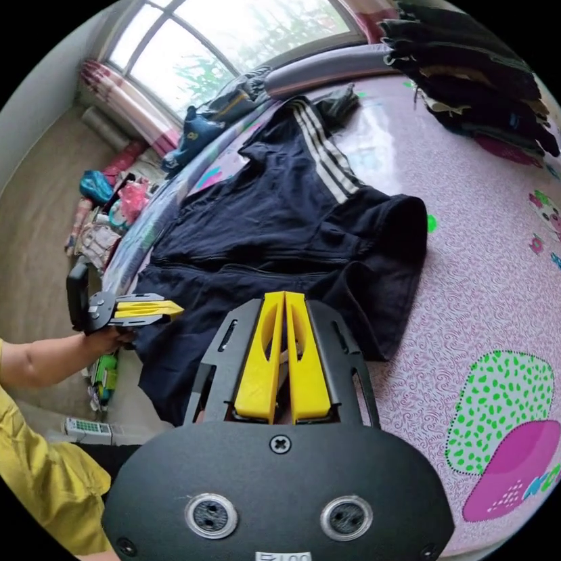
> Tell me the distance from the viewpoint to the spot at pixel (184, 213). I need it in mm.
The camera is 662 mm from the spot at pixel (184, 213).
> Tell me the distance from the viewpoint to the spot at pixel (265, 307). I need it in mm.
The camera is 105 mm from the spot at pixel (265, 307).
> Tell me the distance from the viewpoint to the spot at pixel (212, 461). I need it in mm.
The camera is 34 mm from the spot at pixel (212, 461).
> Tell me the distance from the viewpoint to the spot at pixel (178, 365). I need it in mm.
The camera is 293 mm from the spot at pixel (178, 365).
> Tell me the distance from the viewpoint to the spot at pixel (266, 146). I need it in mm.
The camera is 512 mm from the spot at pixel (266, 146).
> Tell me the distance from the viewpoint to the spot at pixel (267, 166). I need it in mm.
The camera is 444 mm from the spot at pixel (267, 166).
